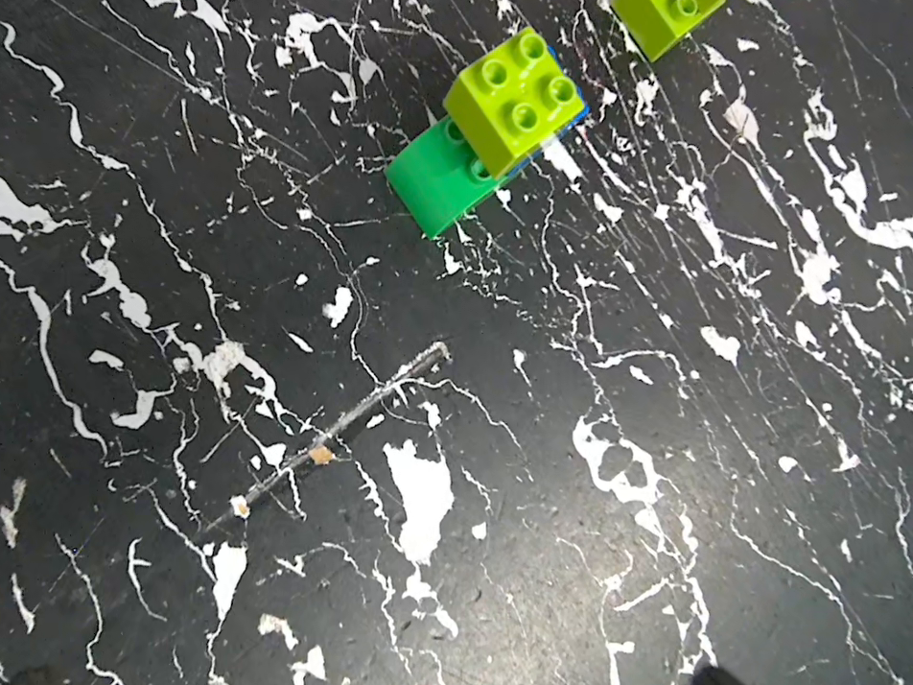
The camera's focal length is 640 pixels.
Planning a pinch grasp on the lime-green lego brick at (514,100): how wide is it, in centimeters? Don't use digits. four centimetres
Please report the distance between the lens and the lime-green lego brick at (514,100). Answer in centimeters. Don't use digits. twenty-one centimetres
